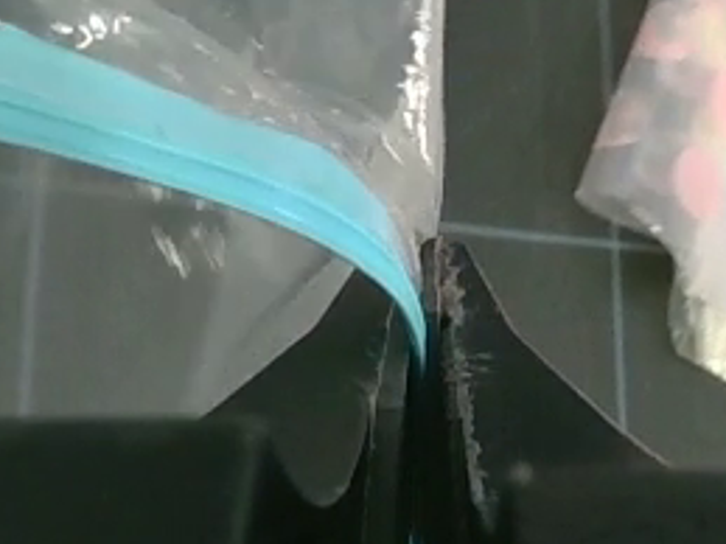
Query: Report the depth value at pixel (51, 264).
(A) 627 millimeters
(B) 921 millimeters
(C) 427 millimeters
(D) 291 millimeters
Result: (D) 291 millimeters
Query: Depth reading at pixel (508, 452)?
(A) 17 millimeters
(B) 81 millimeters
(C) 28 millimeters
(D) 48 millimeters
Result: (B) 81 millimeters
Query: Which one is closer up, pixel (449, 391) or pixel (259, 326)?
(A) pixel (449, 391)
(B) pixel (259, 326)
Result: (A) pixel (449, 391)
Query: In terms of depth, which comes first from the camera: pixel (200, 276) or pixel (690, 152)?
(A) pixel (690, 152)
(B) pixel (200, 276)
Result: (B) pixel (200, 276)
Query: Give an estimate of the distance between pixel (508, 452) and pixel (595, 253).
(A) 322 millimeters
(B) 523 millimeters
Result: (A) 322 millimeters
